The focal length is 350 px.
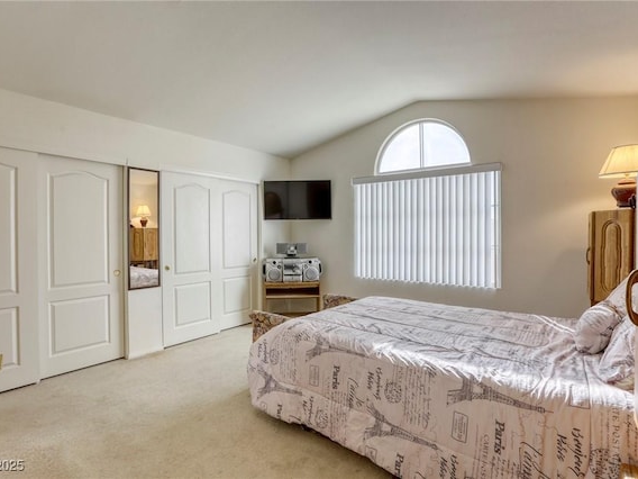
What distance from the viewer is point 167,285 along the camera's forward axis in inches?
153

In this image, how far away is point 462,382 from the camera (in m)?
1.60

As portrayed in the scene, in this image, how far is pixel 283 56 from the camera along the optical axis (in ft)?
9.00

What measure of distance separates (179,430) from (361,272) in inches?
115

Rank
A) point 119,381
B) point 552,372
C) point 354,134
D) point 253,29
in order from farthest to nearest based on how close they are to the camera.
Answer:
point 354,134 > point 119,381 > point 253,29 > point 552,372

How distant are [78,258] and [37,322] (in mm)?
609

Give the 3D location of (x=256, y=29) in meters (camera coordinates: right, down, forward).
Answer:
(-0.43, -1.44, 2.40)

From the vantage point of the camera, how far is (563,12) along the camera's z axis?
6.59ft

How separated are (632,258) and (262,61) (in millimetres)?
3089

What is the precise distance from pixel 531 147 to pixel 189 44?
323 cm

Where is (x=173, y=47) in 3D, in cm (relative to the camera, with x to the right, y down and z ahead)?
(-104, -137, 249)

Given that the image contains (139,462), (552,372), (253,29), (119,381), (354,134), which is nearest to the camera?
(552,372)

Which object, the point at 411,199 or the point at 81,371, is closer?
the point at 81,371

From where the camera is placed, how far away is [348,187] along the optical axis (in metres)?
4.70

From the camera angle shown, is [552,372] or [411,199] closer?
[552,372]

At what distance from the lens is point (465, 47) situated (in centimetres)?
258

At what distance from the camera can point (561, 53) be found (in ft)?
8.12

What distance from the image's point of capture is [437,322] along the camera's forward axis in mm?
2460

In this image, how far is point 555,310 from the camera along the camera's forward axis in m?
3.40

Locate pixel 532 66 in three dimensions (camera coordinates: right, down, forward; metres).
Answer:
(1.70, -1.37, 2.75)

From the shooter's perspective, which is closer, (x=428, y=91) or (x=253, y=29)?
(x=253, y=29)

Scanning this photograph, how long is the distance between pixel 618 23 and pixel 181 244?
4088 millimetres

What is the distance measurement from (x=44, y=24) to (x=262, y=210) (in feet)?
10.0
